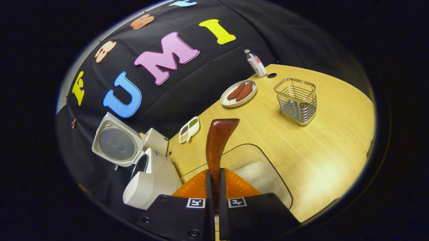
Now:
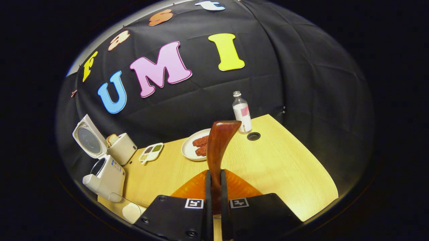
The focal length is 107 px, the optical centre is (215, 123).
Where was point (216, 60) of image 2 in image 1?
[213, 38]
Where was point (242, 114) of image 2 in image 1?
[257, 62]
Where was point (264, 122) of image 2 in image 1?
[273, 67]
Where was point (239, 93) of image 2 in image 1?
[248, 50]
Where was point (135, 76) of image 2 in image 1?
[143, 69]
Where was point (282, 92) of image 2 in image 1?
[271, 51]
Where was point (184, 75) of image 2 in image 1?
[193, 53]
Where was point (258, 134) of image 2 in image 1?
[275, 74]
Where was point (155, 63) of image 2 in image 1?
[160, 52]
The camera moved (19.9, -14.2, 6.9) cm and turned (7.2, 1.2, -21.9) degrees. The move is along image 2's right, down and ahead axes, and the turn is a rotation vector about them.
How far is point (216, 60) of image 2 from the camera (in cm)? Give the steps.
In image 1: (213, 38)
Lens distortion: too large to triangulate
Depth ≈ 50.1 cm
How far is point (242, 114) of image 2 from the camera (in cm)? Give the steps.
In image 1: (257, 62)
Lens distortion: too large to triangulate
Depth ≈ 38.7 cm
